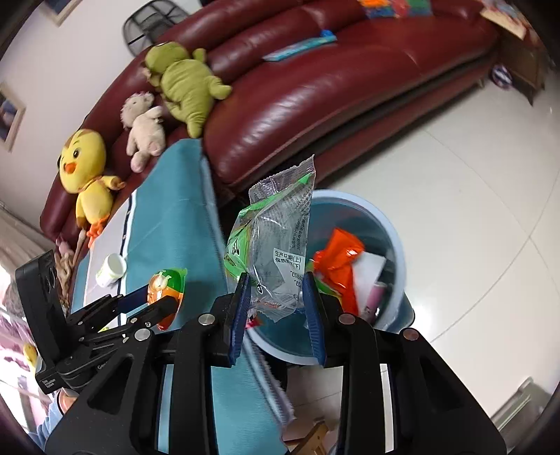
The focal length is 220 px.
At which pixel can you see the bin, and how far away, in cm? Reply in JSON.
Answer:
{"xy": [396, 245], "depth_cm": 21.8}

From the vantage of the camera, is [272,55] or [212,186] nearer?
[212,186]

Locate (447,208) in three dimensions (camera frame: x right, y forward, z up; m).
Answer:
(0.579, 0.561, 0.059)

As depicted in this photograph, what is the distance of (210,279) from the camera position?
0.272 meters

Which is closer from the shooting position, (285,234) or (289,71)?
(285,234)

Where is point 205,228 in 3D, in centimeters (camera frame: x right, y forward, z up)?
(-11.4, 33.1, -0.4)

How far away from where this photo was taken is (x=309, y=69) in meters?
0.525

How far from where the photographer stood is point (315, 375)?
541mm

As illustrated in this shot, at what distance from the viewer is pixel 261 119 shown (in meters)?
0.519

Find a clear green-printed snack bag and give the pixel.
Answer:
(277,245)

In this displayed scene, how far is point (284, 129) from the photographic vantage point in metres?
0.511

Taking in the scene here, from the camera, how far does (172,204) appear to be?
0.356m

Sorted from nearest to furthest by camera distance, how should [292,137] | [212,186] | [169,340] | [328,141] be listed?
1. [169,340]
2. [212,186]
3. [292,137]
4. [328,141]

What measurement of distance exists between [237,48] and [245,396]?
1.143 meters

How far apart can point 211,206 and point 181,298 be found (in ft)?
0.772

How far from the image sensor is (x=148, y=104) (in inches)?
29.53

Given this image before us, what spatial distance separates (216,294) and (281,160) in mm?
424

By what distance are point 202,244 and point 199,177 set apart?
7.13 inches

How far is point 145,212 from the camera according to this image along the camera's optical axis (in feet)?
1.426
